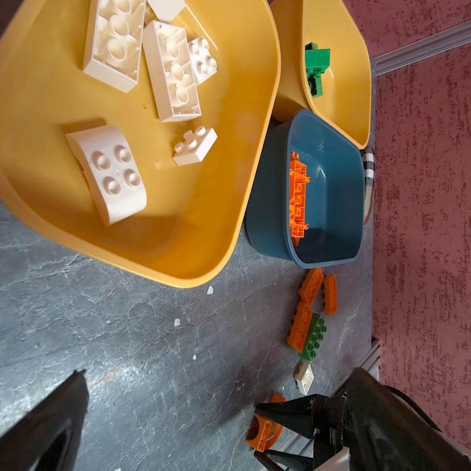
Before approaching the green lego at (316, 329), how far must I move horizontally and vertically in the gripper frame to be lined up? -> 16 centimetres right, 23 centimetres down
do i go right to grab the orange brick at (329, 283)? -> yes
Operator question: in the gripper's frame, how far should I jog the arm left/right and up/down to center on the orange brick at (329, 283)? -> 20 centimetres right, 20 centimetres down
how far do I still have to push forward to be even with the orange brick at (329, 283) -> 32 centimetres
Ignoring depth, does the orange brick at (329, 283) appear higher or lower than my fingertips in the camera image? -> higher
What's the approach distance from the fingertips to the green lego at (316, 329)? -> 25 centimetres
